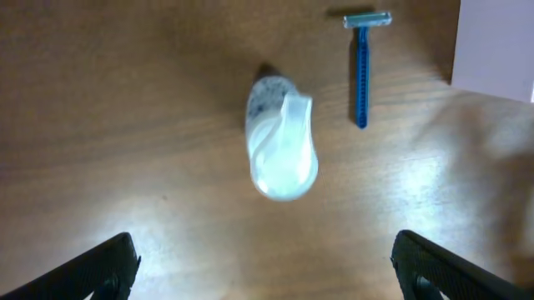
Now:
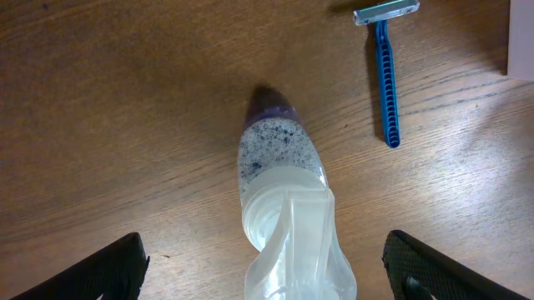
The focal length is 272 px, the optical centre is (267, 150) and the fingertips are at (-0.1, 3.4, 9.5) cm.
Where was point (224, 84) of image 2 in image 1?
[237, 58]
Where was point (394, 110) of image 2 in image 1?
[365, 98]
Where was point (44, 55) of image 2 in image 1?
[96, 12]
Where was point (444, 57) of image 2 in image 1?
[407, 64]
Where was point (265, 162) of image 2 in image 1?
[267, 106]
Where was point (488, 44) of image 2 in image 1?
[439, 59]
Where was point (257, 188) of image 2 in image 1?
[262, 119]
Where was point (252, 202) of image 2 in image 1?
[255, 128]
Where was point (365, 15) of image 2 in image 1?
[351, 20]
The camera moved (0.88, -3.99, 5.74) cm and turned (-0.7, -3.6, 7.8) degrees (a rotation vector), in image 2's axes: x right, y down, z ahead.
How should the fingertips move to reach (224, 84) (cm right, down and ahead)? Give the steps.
Same point in image 1: (237, 58)
Lens distortion: small
With the camera's turn undone = (237, 58) rotated by (0.7, 3.6, -7.8) degrees = (242, 59)
Shift in y = 59 - 84 = -25 px
Pixels from centre = 59 - 150 = -91 px
Depth = (focal length * move down - pixels from centre * move ahead) / shift = (272 * (-3.99) - (-91) * 5.74) / (-25) = (-1085.28 - (-522.34)) / (-25) = -562.94 / (-25) = 22.5 cm
Right of the camera = (x - centre x) * depth / focal length = (224 - 267) * 22.5 / 272 = -3.6 cm
Down from the camera = (y - centre y) * depth / focal length = (84 - 150) * 22.5 / 272 = -5.5 cm
Offset = (right, down, depth) - fingertips = (-3.6, -5.5, 22.5) - (-0.1, 3.4, 9.5) = (-3.5, -8.9, 13.0) cm
Between the fingers? no
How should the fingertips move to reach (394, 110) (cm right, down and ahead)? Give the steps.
Same point in image 1: (365, 98)
Lens distortion: small
With the camera's turn undone = (365, 98) rotated by (0.7, 3.6, -7.8) degrees = (377, 79)
Shift in y = 79 - 110 = -31 px
Pixels from centre = 79 - 150 = -71 px
Depth = (focal length * move down - pixels from centre * move ahead) / shift = (272 * (-3.99) - (-71) * 5.74) / (-31) = (-1085.28 - (-407.54)) / (-31) = -677.74 / (-31) = 21.9 cm
Right of the camera = (x - centre x) * depth / focal length = (394 - 267) * 21.9 / 272 = 10.2 cm
Down from the camera = (y - centre y) * depth / focal length = (110 - 150) * 21.9 / 272 = -3.2 cm
Offset = (right, down, depth) - fingertips = (10.2, -3.2, 21.9) - (-0.1, 3.4, 9.5) = (10.3, -6.6, 12.4) cm
Between the fingers? no
